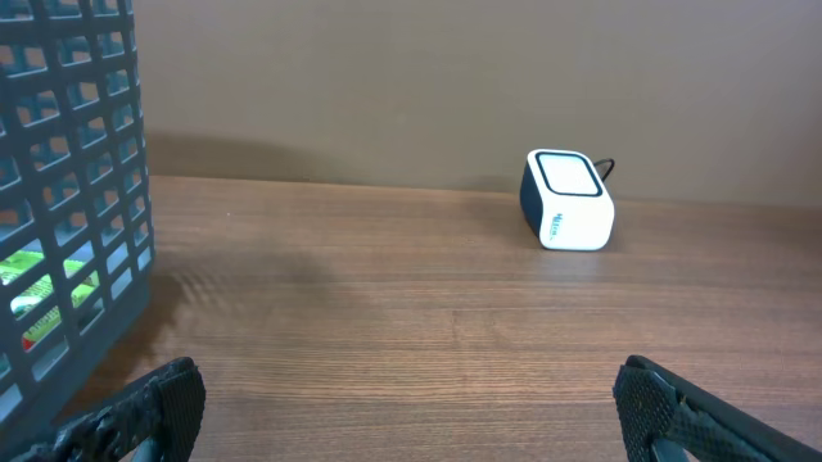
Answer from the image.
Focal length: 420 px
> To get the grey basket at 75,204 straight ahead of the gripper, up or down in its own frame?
Down
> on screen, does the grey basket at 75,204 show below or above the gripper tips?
Above
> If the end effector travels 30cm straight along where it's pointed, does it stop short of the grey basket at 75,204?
No
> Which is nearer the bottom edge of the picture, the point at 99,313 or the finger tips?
The finger tips
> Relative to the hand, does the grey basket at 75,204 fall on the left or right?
Left
